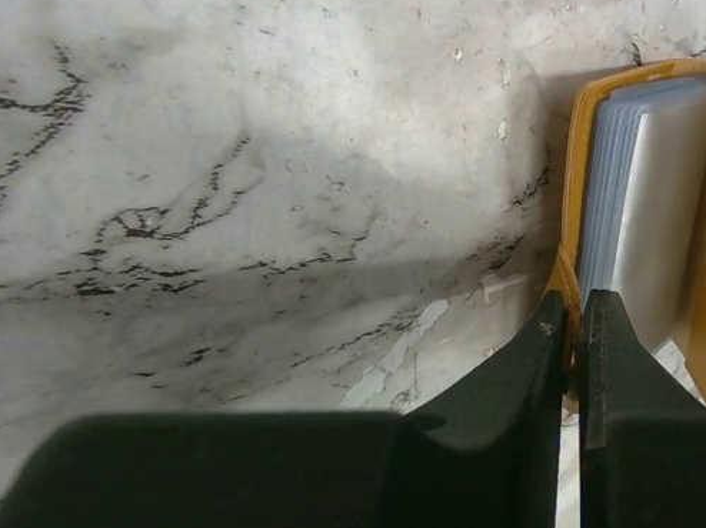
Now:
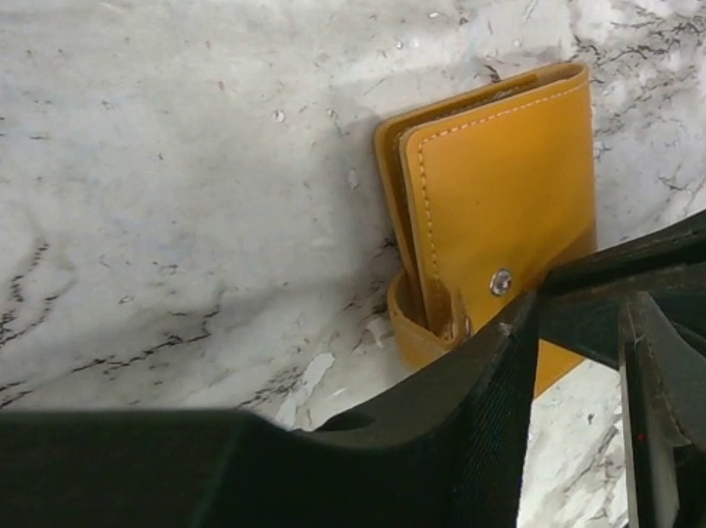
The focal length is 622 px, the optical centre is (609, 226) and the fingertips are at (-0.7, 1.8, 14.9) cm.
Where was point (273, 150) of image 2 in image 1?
[446, 87]
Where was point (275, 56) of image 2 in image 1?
out of view
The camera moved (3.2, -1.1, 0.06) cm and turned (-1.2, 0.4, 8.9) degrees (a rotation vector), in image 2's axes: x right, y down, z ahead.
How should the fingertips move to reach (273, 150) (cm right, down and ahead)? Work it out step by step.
Match in image 1: (446, 87)
Lens distortion: small
Corrected for the turn = (446, 87) rotated by (1.2, -0.4, -8.9) degrees = (420, 100)
Parallax in x = 420 − 273 = 147 px
Pixels from centre = 420 − 609 = -189 px
Depth = (focal length × move right − pixels from centre × move ahead) / parallax = (622 × 3.2 − (-189) × 0.06) / 147 = (1990.4 − (-11.34)) / 147 = 2001.74 / 147 = 13.6 cm
Right of the camera = (x − centre x) × depth / focal length = (273 − 609) × 13.6 / 622 = -7.3 cm
Down from the camera = (y − centre y) × depth / focal length = (150 − 226) × 13.6 / 622 = -1.7 cm
Offset = (right, down, depth) − fingertips = (-7.3, -1.7, 13.6) − (-0.7, 1.8, 14.9) = (-6.6, -3.5, -1.3) cm
Would the fingertips close on that exact spot? no
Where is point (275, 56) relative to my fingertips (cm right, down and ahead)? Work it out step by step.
Match in image 1: out of view, so can't triangulate
Depth by eye ≈ 13.0 cm
Right of the camera = (x − centre x) × depth / focal length = (275 − 609) × 13.0 / 622 = -7.0 cm
Down from the camera = (y − centre y) × depth / focal length = (56 − 226) × 13.0 / 622 = -3.6 cm
Offset = (right, down, depth) − fingertips = (-7.0, -3.6, 13.0) − (-0.7, 1.8, 14.9) = (-6.3, -5.4, -1.9) cm
Would the fingertips close on that exact spot? no
